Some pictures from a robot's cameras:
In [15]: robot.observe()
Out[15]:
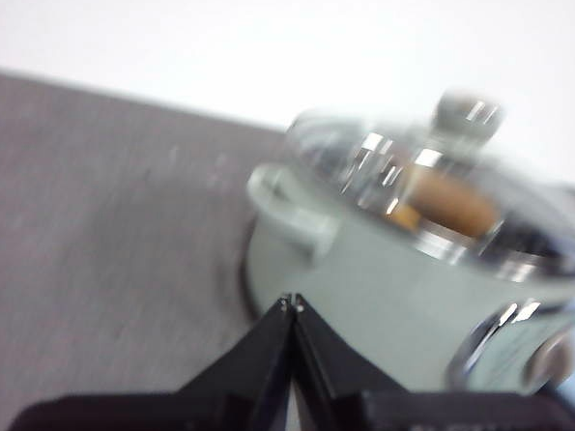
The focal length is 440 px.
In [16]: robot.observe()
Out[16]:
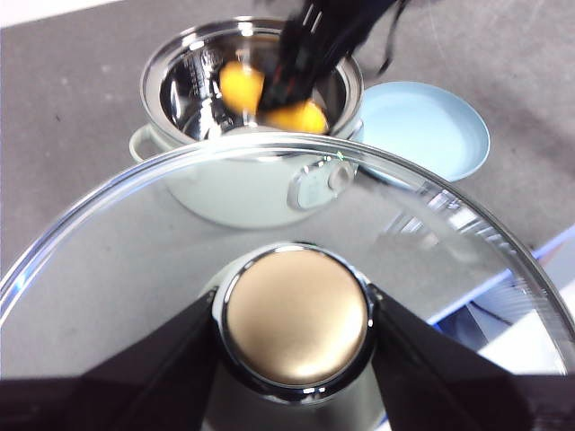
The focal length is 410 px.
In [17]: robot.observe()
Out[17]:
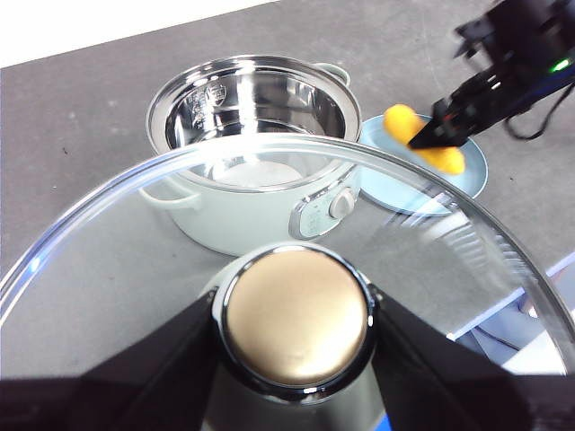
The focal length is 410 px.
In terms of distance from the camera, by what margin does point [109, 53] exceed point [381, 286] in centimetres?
Point [109, 53] is farther by 30.3 centimetres.
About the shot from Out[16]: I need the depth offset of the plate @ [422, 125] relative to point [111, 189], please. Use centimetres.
Estimated 42.6 centimetres.
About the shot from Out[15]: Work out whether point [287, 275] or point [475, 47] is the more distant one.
point [475, 47]
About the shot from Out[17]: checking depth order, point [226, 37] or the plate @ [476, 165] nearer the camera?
The nearer one is the plate @ [476, 165].
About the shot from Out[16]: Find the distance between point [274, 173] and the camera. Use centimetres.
Depth: 39.5 centimetres.
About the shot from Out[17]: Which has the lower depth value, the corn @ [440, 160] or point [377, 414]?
point [377, 414]
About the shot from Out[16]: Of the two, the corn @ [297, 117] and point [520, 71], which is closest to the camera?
The corn @ [297, 117], I think.
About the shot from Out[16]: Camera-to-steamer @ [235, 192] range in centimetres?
I'd estimate 41.7 centimetres.
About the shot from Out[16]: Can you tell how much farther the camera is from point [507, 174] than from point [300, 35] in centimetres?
Just about 15.0 centimetres.
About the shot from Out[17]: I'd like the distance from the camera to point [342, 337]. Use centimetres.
Its depth is about 9.7 centimetres.
